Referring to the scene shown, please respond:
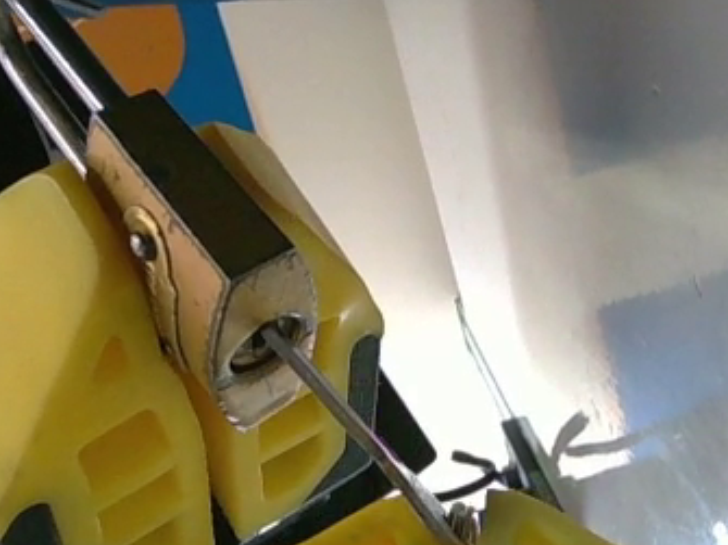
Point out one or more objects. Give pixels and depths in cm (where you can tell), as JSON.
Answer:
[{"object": "padlock", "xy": [192, 246], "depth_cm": 8.1}, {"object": "key", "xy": [355, 431]}]

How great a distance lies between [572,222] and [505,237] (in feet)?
0.445

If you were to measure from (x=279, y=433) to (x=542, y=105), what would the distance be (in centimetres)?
14.0

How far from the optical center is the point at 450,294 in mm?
750

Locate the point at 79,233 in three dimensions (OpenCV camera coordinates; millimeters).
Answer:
(-29, -4, 89)

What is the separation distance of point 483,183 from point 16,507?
30.6 cm

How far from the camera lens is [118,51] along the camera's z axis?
0.689 metres

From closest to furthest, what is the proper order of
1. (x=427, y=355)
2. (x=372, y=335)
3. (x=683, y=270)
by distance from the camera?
(x=372, y=335) → (x=683, y=270) → (x=427, y=355)

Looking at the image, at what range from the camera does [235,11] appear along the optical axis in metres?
0.683

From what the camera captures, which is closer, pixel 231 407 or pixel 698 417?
pixel 231 407

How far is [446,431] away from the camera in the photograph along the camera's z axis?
0.795 m

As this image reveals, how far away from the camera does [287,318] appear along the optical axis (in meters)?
0.092

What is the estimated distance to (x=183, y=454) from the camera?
10.9cm

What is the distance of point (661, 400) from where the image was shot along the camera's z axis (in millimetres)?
193

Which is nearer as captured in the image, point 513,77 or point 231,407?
point 231,407

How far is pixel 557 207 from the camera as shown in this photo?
24.4cm

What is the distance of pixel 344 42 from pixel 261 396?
62.4cm

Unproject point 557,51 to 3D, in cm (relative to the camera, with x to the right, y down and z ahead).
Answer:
(4.6, -5.2, 19.5)
